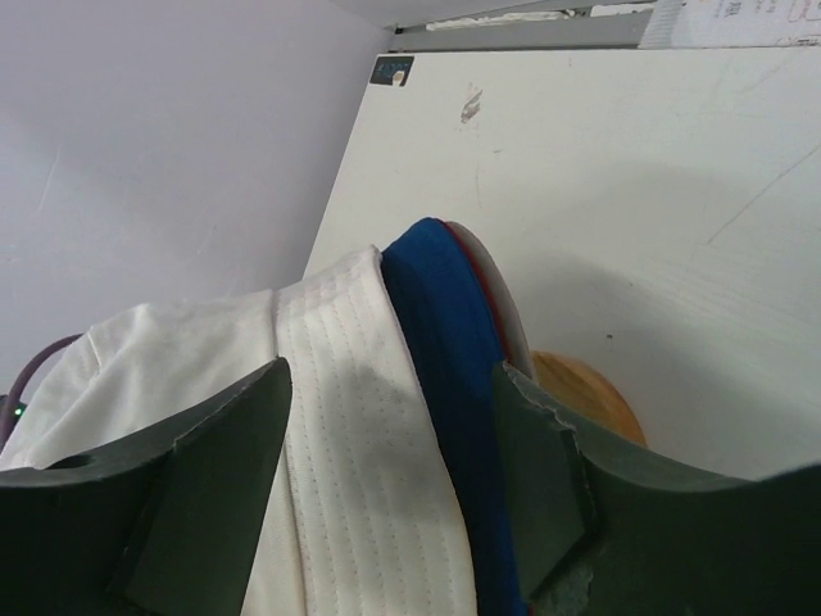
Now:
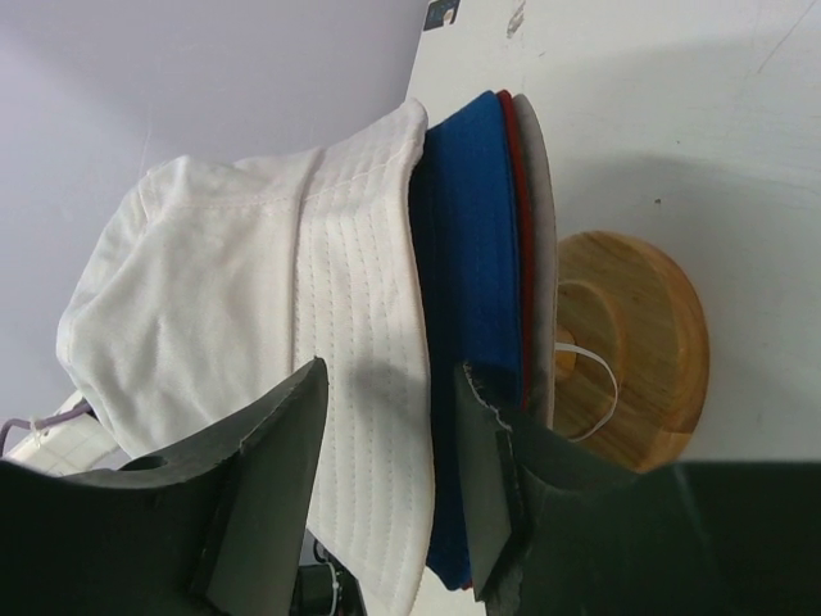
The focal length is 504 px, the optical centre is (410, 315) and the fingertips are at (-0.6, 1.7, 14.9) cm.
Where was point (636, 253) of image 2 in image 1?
[588, 386]
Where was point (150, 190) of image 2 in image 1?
[104, 337]
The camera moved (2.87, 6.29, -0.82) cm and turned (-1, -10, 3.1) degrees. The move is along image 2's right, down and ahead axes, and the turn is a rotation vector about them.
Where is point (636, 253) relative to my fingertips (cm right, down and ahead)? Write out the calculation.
Match in image 1: (588, 386)
Lens distortion: small
With the camera's turn undone = (588, 386) rotated by (1, 10, -3.1) degrees = (698, 370)
Shift in y = 370 − 253 = 117 px
Pixels from centre = 370 − 315 = 55 px
Depth = (focal length × move down − pixels from centre × move ahead) ÷ shift = (504 × 6.29 − 55 × (-0.82)) ÷ 117 = (3170.16 − (-45.1)) ÷ 117 = 3215.26 ÷ 117 = 27.5 cm
Right of the camera = (x − centre x) × depth ÷ focal length = (636 − 410) × 27.5 ÷ 504 = 12.3 cm
Down from the camera = (y − centre y) × depth ÷ focal length = (253 − 315) × 27.5 ÷ 504 = -3.4 cm
Offset = (right, down, depth) − fingertips = (12.3, -3.4, 27.5) − (-0.6, 1.7, 14.9) = (12.9, -5.1, 12.6) cm
Between the fingers? no
